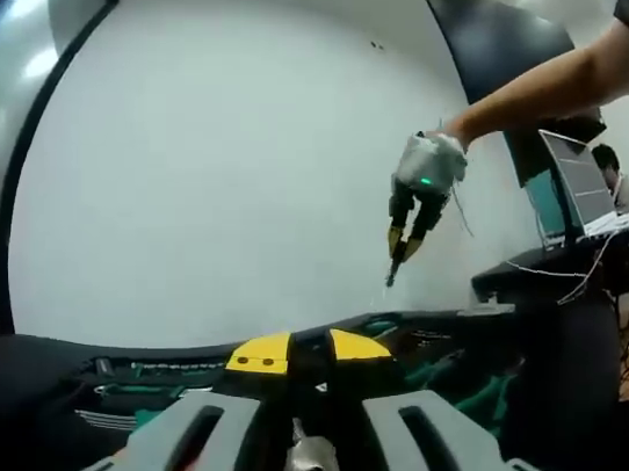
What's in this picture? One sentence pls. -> A wide-angle gripper camera view of a person's arm with a second gripper holding a small dark item in front of a white wall or board, with dark and green items below and a monitor and another person at the right.
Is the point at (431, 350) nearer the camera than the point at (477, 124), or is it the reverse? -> the point at (431, 350)
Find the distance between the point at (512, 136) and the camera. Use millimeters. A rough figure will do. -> approximately 854 millimeters
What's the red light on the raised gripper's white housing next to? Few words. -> The light is green, not red; it's just above the black fingers.
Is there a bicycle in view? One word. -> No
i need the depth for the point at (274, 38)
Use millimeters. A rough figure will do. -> approximately 878 millimeters
